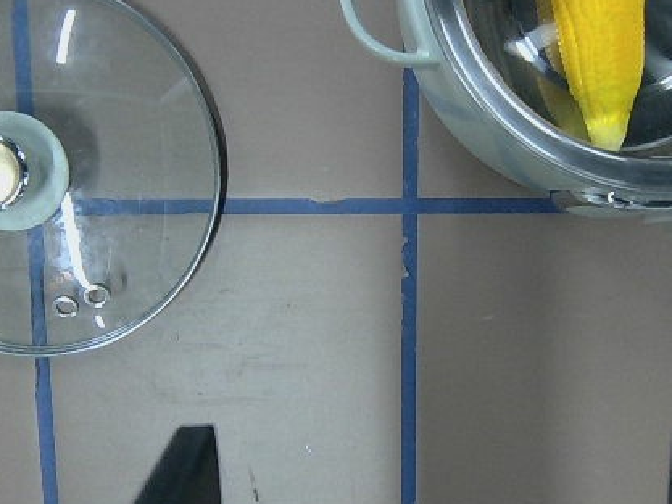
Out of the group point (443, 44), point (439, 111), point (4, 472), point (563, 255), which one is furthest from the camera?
point (4, 472)

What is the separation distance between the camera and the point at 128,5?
0.473 m

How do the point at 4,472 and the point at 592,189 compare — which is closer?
the point at 592,189

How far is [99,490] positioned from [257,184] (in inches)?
9.15

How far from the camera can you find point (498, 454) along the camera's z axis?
0.496 m

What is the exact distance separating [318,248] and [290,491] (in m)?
0.166

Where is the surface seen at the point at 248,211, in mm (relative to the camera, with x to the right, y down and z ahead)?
(-55, -26, 487)

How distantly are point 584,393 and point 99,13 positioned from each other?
1.288ft

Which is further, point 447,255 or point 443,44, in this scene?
point 447,255

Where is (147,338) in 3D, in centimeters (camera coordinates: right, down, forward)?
(-12.3, 5.7, 50.2)

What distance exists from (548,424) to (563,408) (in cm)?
1.5

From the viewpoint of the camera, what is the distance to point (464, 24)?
33.2 cm

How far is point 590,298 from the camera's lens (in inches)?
18.92

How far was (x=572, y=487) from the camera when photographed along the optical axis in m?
0.496

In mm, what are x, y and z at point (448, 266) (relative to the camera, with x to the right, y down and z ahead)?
(73, 9, 484)

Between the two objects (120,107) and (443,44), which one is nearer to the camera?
(443,44)

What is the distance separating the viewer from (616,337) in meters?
0.482

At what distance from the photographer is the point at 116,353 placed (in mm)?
504

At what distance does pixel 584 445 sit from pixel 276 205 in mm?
258

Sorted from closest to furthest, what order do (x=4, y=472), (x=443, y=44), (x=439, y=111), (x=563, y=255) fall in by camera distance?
(x=443, y=44) < (x=439, y=111) < (x=563, y=255) < (x=4, y=472)

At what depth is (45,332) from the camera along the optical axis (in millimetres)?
504

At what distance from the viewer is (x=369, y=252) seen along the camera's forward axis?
1.594 feet

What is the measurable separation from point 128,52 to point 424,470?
1.084 ft
